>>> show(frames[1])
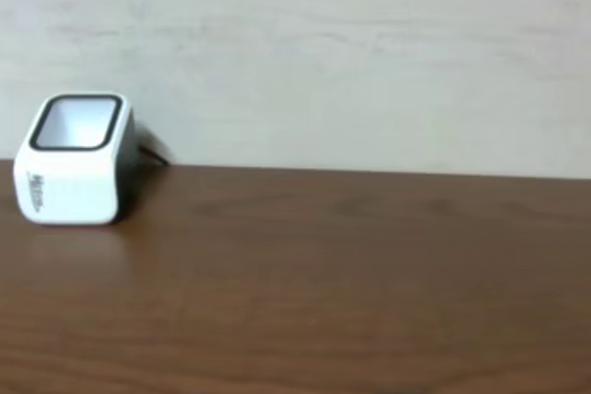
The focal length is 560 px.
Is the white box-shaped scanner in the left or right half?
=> left
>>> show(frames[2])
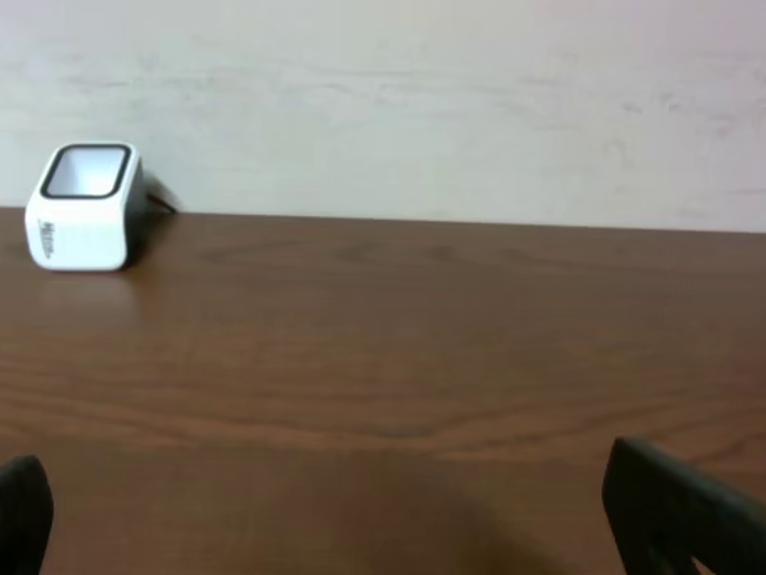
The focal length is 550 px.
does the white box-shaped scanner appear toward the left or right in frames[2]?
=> left
